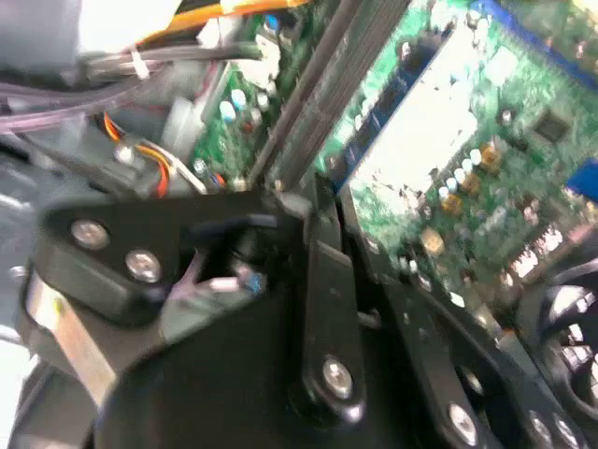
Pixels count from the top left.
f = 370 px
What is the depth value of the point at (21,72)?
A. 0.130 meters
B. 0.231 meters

A.

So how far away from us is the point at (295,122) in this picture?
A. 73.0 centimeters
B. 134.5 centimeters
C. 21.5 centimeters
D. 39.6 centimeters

C.

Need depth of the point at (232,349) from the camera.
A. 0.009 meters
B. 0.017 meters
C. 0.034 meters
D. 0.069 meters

D.

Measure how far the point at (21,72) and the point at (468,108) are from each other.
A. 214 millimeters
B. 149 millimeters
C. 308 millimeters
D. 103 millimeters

A.

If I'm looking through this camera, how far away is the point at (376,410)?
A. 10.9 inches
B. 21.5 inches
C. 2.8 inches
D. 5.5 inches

C.

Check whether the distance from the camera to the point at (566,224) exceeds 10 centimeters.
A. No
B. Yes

B.

